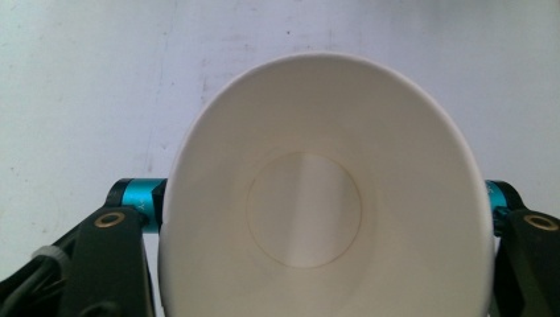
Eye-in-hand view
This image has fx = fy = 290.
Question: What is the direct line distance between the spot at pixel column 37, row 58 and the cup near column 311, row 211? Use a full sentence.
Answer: The segment joining the spot at pixel column 37, row 58 and the cup near column 311, row 211 has a length of 28.8 cm.

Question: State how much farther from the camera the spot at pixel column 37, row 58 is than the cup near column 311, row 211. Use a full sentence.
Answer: Subtracting the depth of the cup near column 311, row 211 from that of the spot at pixel column 37, row 58 gives 13.8 cm.

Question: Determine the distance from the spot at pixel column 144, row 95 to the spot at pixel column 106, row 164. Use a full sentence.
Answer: The distance of the spot at pixel column 144, row 95 from the spot at pixel column 106, row 164 is about 6.1 cm.

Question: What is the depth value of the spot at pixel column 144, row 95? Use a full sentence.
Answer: The spot at pixel column 144, row 95 is at a depth of 23.0 cm.

